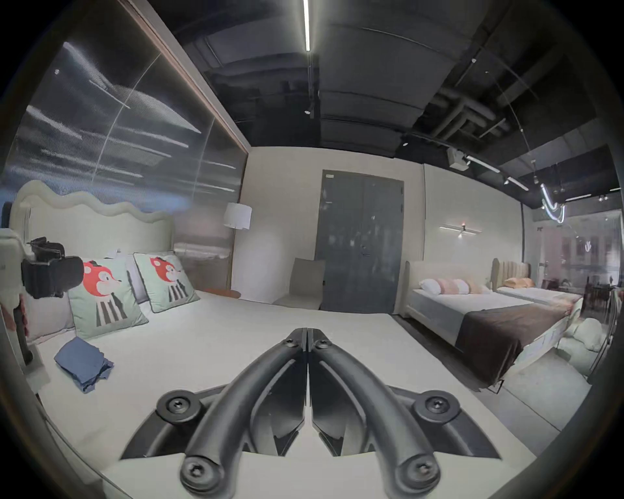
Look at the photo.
In this image, the depth of pixel [230, 282] is roughly 9.4 feet.
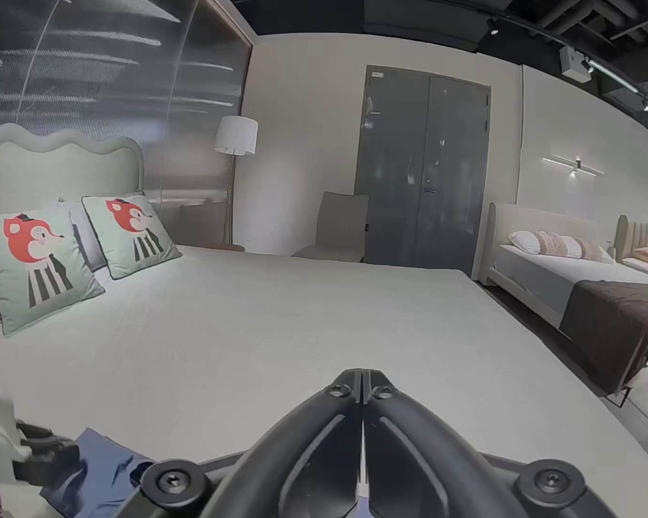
In this image, the depth of pixel [327, 64] is roughly 8.2 feet.
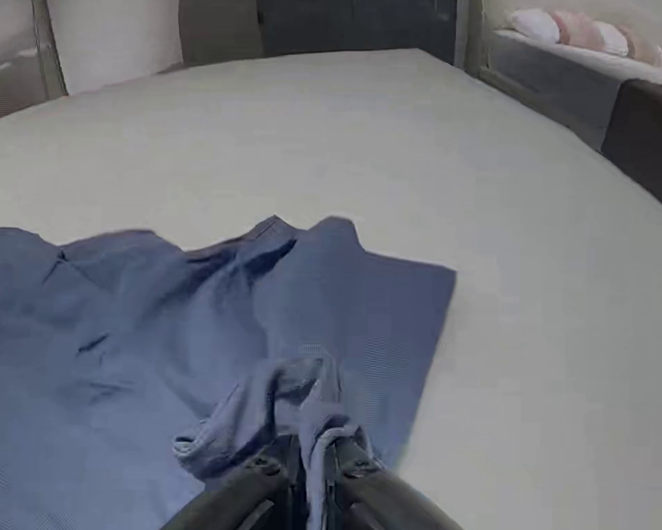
In this image, the depth of pixel [598, 337] is roughly 0.7 feet.
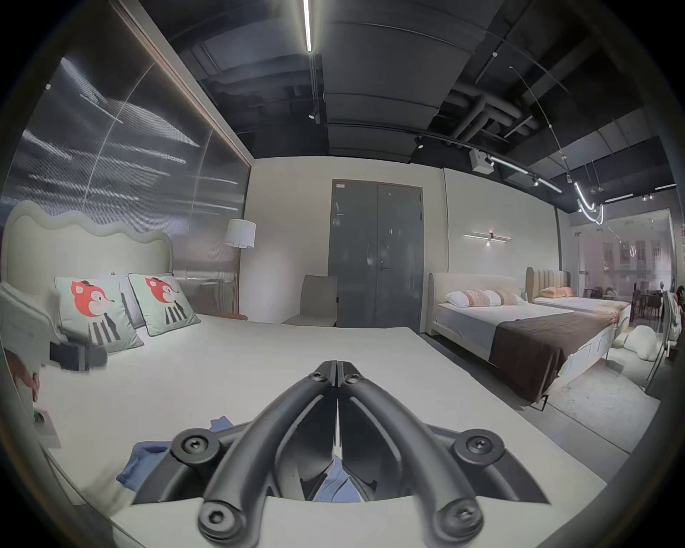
In this image, the depth of pixel [423, 176] is roughly 9.7 feet.
